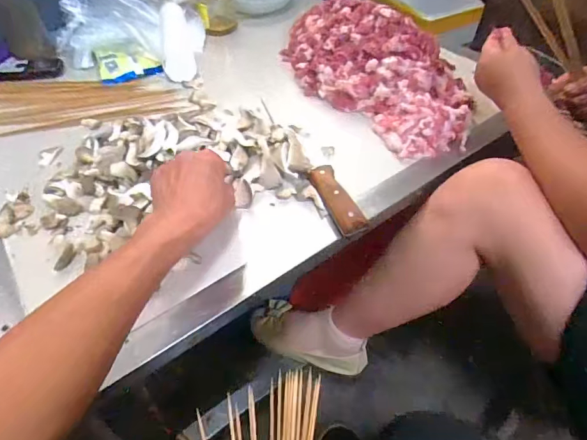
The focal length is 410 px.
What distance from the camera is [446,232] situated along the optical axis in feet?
1.665

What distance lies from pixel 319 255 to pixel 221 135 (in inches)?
8.36

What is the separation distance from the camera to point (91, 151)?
0.555 metres

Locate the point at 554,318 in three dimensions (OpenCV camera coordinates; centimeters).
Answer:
(28.9, 11.0, 45.2)

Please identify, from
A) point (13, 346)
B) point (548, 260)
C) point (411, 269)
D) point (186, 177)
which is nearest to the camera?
point (13, 346)

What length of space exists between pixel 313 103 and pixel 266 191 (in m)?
0.220

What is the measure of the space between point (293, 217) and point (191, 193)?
148mm

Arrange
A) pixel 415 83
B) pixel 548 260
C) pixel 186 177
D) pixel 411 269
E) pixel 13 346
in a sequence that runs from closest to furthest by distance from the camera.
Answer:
1. pixel 13 346
2. pixel 186 177
3. pixel 548 260
4. pixel 411 269
5. pixel 415 83

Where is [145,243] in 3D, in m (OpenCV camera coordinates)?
(-0.123, 0.020, 0.339)

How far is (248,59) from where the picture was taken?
2.630ft

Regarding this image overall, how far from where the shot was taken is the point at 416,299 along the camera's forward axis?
0.581 m

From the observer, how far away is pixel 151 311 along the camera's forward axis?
41.2cm

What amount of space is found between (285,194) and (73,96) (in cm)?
44.1

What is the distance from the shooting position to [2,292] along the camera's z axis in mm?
439

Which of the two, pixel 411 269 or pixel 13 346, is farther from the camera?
pixel 411 269

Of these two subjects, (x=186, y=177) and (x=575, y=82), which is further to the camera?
(x=575, y=82)

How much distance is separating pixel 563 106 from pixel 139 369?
2.216ft

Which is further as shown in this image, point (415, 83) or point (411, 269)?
point (415, 83)

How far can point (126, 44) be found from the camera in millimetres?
744

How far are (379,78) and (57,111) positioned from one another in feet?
1.684

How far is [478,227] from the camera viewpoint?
0.486 metres

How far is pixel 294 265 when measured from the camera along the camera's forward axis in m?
0.458

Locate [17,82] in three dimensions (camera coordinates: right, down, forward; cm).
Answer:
(-49.8, -24.8, 73.7)
